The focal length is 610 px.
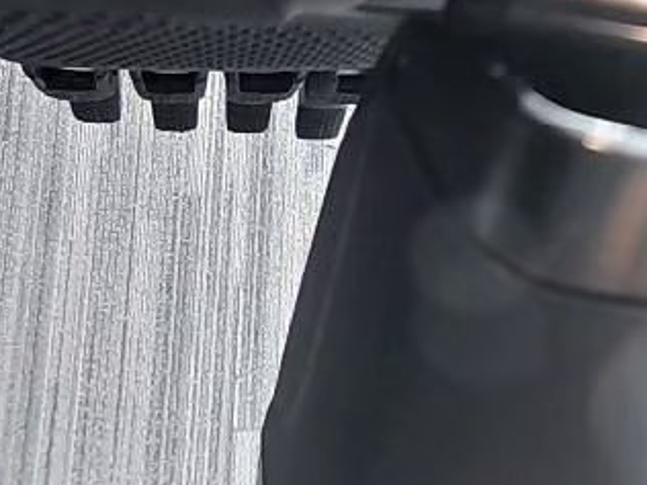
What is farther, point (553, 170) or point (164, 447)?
point (164, 447)

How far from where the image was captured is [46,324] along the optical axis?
55.1 cm

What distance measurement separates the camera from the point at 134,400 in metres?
0.596

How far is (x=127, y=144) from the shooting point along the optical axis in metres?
0.594

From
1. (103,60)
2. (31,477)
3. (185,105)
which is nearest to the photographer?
(103,60)

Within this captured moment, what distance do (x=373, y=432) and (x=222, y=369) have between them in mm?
614

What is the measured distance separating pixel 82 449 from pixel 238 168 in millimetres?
326

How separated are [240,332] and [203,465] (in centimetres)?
14.1

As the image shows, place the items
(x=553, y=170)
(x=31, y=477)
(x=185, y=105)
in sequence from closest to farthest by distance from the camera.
(x=553, y=170) → (x=185, y=105) → (x=31, y=477)

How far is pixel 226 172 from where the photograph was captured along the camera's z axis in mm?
654

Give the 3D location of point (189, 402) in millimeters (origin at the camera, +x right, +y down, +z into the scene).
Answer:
(-140, 167, 629)

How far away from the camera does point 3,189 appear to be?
531 mm

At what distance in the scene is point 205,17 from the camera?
5.5 centimetres

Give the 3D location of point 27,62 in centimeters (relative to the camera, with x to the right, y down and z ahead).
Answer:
(-4.2, -2.6, 8.0)

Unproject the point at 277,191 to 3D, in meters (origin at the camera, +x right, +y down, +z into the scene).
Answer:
(-0.053, -0.058, 0.691)

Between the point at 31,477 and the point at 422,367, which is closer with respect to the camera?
the point at 422,367

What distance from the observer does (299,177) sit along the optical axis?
2.326 ft

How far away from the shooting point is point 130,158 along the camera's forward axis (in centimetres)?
59.5

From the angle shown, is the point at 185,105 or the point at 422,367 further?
the point at 185,105

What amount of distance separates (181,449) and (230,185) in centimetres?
28.1

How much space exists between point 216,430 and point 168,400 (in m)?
0.065

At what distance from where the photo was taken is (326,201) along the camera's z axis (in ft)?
0.218

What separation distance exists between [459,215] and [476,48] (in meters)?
0.014
